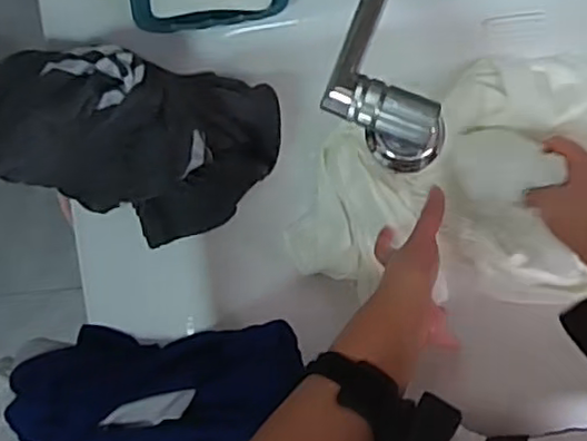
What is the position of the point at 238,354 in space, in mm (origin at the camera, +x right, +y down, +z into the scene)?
(-46, 114, 578)

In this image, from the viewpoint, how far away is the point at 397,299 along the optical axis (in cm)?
51.0

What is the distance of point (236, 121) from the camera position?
0.613 meters

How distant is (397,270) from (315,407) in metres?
0.136

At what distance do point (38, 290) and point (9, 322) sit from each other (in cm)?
10.3

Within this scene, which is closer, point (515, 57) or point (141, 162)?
point (141, 162)

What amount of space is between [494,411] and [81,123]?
0.417 meters

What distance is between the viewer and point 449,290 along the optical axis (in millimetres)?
681

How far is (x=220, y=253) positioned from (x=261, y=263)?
59mm

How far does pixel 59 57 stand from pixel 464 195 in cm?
37.4

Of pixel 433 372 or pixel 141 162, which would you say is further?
pixel 433 372

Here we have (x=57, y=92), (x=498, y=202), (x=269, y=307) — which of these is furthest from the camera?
(x=269, y=307)

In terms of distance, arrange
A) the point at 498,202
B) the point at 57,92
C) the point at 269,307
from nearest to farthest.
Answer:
the point at 57,92 < the point at 498,202 < the point at 269,307

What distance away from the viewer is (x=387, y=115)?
1.252 ft

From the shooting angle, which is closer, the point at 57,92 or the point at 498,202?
the point at 57,92

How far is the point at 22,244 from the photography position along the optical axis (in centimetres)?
164.7

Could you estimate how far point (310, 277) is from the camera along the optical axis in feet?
2.305

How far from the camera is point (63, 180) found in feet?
1.840

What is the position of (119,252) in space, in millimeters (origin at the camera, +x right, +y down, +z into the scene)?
(-155, 29, 622)

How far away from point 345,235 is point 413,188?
8.3cm

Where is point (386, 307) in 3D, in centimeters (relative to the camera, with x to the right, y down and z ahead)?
(7.0, 6.6, 50.7)

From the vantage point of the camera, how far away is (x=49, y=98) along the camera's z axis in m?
0.523

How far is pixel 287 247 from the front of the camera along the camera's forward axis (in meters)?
0.702
